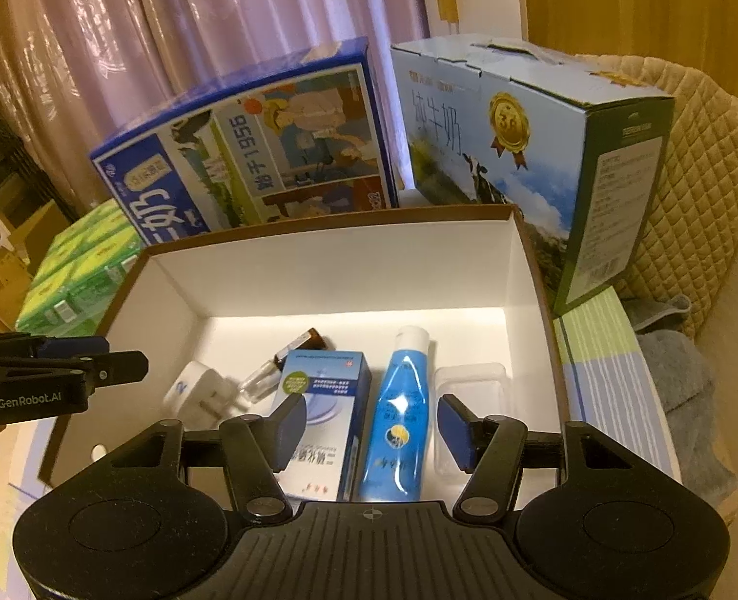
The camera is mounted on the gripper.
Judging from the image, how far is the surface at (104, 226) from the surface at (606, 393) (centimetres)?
Around 65 centimetres.
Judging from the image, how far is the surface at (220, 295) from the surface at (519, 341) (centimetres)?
Around 29 centimetres.
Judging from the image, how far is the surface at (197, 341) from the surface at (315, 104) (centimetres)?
Around 28 centimetres.
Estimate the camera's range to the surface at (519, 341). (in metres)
Around 0.26 metres.
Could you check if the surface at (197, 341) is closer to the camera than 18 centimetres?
Nope.
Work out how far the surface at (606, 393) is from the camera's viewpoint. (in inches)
Around 10 inches.
